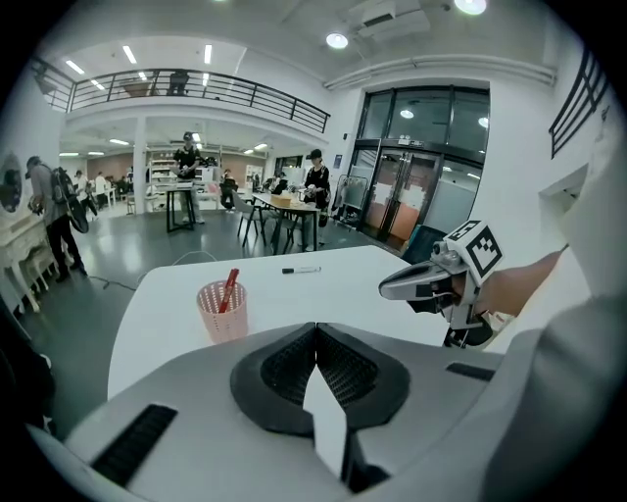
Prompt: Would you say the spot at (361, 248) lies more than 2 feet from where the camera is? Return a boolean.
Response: True

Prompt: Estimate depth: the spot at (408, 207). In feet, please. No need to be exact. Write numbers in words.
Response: Eleven feet

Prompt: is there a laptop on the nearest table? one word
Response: No

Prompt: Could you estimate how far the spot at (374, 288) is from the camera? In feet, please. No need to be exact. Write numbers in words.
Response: Two feet

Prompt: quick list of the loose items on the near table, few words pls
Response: pink basket-style cup, red pen-like item, dark marker

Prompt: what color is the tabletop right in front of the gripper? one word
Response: White

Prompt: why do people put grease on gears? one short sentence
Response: Grease cuts friction and wear between the gear teeth.

